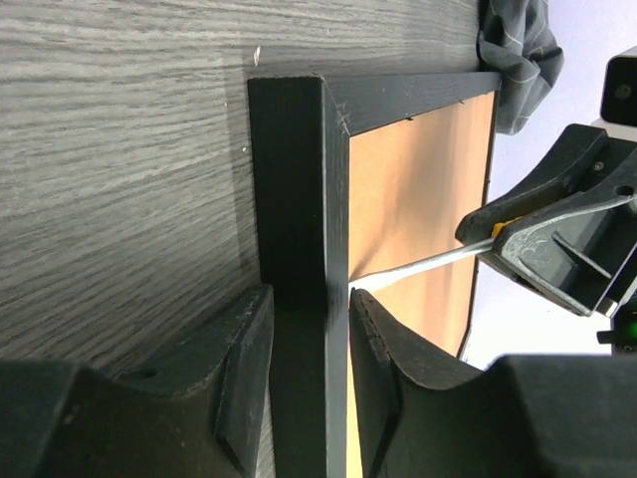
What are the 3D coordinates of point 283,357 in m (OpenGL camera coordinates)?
(-0.013, -0.043, -0.156)

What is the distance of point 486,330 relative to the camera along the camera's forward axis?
2.764 feet

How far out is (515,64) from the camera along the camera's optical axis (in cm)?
45.3

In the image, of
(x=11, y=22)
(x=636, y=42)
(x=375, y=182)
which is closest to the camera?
(x=11, y=22)

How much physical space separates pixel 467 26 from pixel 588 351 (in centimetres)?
64.7

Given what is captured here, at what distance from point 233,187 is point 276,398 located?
84 mm

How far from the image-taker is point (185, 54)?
105 mm

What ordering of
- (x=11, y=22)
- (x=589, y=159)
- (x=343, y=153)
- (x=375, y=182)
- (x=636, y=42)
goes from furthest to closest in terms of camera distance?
(x=636, y=42), (x=589, y=159), (x=375, y=182), (x=343, y=153), (x=11, y=22)

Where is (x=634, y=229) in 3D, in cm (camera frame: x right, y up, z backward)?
(16.3, 0.5, -22.2)

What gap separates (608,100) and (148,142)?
284mm

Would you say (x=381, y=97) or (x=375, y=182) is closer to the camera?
(x=381, y=97)

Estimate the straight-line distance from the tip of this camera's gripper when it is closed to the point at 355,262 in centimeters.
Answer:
4.7

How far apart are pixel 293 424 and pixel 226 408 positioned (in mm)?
100

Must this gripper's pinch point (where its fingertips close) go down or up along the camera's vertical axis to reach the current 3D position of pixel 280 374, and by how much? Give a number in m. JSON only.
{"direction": "down", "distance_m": 0.032}

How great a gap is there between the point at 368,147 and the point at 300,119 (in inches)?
2.99

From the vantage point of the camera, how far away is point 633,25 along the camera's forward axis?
581mm

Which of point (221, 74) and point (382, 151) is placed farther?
point (382, 151)

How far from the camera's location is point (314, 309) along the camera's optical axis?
0.478 ft

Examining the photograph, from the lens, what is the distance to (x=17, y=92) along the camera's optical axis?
73 mm

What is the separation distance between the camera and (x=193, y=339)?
94 millimetres

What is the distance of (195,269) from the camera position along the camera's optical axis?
0.119 m

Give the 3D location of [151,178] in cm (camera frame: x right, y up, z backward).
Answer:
(-3.9, 1.4, -10.1)

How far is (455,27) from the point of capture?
35.8 centimetres

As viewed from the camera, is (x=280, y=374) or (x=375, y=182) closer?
(x=280, y=374)

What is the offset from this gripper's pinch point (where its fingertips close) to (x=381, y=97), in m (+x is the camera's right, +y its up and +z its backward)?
(0.029, 0.075, -0.022)

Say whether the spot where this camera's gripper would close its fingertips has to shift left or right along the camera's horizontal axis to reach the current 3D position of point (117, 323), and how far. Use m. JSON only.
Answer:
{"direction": "left", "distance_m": 0.043}

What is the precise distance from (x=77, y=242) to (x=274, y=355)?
0.089 m
